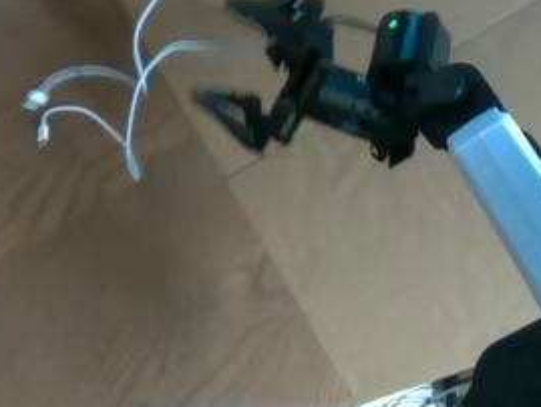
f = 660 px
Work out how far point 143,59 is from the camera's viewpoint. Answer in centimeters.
Approx. 90.2 centimetres
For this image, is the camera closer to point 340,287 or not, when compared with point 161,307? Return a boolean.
False
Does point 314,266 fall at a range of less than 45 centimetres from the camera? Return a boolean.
False
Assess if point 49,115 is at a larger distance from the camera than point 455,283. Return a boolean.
False
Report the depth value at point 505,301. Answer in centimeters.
Approx. 89.3 centimetres
